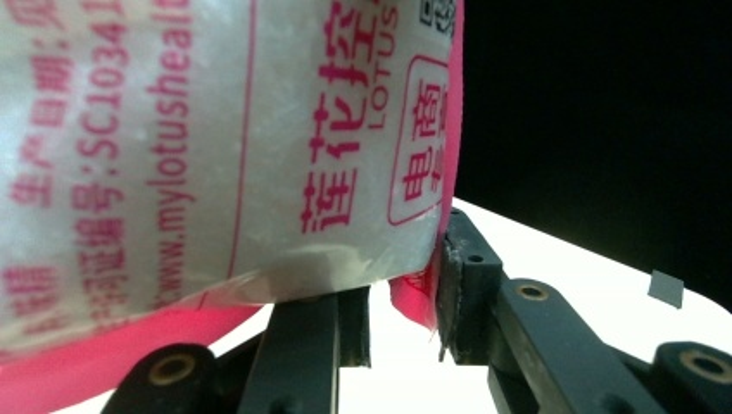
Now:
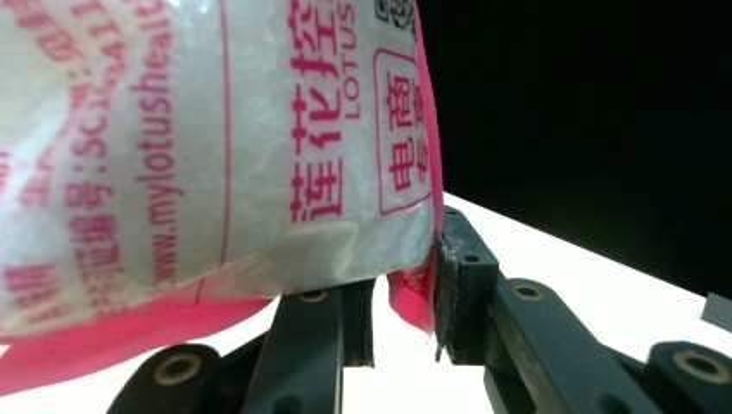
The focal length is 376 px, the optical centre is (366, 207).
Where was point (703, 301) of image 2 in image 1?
[649, 278]
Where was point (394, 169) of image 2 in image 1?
[408, 180]
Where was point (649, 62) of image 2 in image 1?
[607, 51]
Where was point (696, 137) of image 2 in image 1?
[647, 123]
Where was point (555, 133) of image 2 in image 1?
[519, 118]
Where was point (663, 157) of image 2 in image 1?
[618, 142]
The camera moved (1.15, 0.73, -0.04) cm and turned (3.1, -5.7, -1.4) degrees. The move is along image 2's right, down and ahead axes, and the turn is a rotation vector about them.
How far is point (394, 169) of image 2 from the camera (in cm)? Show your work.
Match in image 1: (408, 180)
Lens distortion: small
Without the rotation = (408, 180) rotated by (-3.1, 5.7, 1.4) degrees = (447, 202)
Disparity in x = 447 − 394 = 53 px
Pixels from centre = 447 − 366 = 81 px
Depth = (focal length × move right − pixels from centre × move ahead) ÷ disparity = (376 × 1.15 − 81 × (-0.04)) ÷ 53 = (432.4 − (-3.24)) ÷ 53 = 435.64 ÷ 53 = 8.2 cm
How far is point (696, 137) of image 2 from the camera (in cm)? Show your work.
Match in image 1: (647, 123)
Lens distortion: small
Without the rotation = (647, 123) rotated by (-3.1, 5.7, 1.4) degrees = (709, 146)
Disparity in x = 709 − 696 = 13 px
Pixels from centre = 709 − 366 = 343 px
Depth = (focal length × move right − pixels from centre × move ahead) ÷ disparity = (376 × 1.15 − 343 × (-0.04)) ÷ 13 = (432.4 − (-13.72)) ÷ 13 = 446.12 ÷ 13 = 34.3 cm
